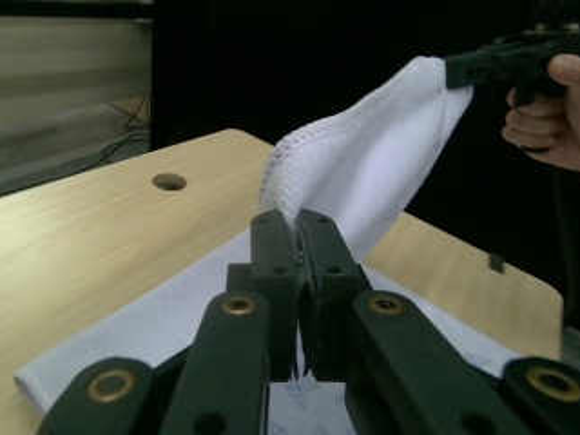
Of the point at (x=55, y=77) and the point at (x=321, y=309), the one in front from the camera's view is the point at (x=321, y=309).
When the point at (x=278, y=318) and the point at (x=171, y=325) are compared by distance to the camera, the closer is the point at (x=278, y=318).
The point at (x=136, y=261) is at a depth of 41.6 centimetres.
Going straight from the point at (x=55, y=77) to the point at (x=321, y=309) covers 177.9 centimetres.
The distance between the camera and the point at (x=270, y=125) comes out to 141.4 centimetres.
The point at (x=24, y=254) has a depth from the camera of 38.1 centimetres.
